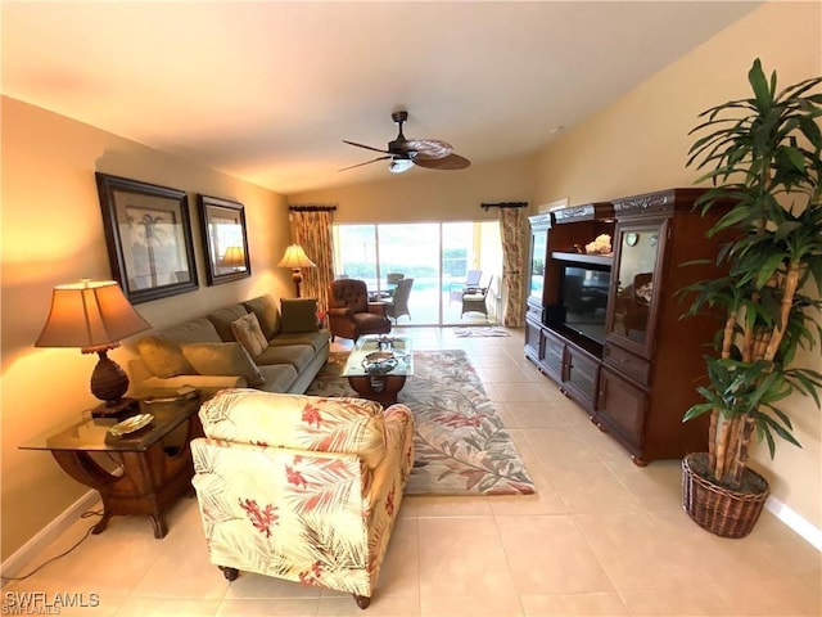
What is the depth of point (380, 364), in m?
3.496
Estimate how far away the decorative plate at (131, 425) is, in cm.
194.5
